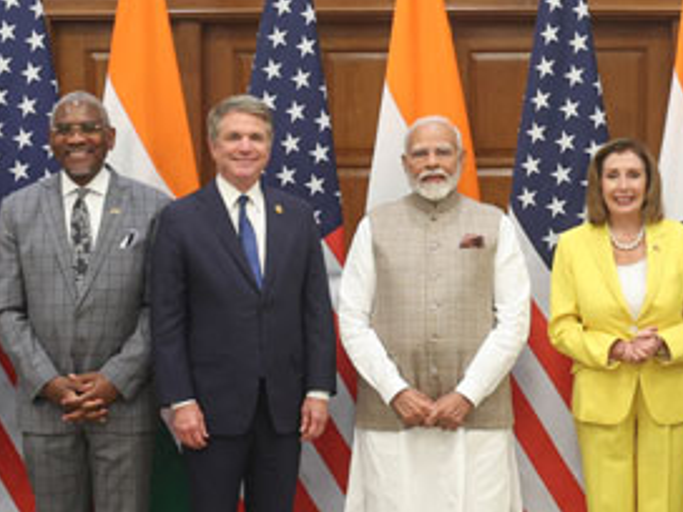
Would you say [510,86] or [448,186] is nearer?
[448,186]

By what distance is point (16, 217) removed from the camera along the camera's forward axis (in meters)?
4.01

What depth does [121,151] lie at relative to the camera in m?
4.47

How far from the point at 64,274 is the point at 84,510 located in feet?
2.25

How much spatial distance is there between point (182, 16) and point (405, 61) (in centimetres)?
127

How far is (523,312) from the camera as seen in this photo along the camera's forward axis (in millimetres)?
3987

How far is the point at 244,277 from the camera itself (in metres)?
3.90

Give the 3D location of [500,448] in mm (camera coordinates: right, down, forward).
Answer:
(449, 541, 3982)

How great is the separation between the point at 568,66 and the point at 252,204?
3.78ft

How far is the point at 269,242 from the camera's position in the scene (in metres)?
3.95

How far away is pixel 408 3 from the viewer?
14.8 feet

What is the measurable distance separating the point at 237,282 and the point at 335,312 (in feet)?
1.90

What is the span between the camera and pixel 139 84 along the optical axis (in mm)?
4510

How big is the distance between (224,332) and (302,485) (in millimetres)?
733

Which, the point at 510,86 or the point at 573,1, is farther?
the point at 510,86

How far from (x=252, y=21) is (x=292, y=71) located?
100cm

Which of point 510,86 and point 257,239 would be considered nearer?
point 257,239

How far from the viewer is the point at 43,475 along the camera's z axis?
401 cm

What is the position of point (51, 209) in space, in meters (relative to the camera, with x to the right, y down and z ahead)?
(-0.80, -0.13, 4.00)

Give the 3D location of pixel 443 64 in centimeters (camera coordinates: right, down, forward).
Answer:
(32, -60, 450)

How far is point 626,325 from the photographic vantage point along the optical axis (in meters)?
3.98
